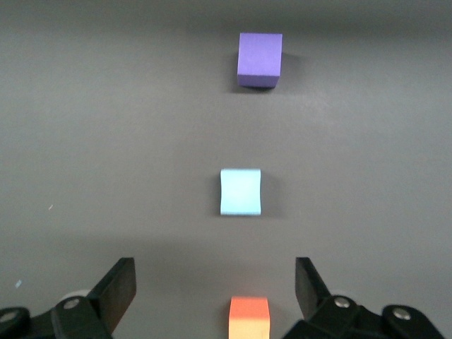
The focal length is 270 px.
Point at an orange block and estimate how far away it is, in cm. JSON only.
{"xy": [250, 318], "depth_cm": 40.9}
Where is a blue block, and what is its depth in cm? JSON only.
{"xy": [241, 192], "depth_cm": 42.9}
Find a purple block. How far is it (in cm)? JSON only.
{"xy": [260, 60], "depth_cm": 39.7}
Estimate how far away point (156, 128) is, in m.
0.465
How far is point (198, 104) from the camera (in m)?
0.459
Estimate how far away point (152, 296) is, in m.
0.475
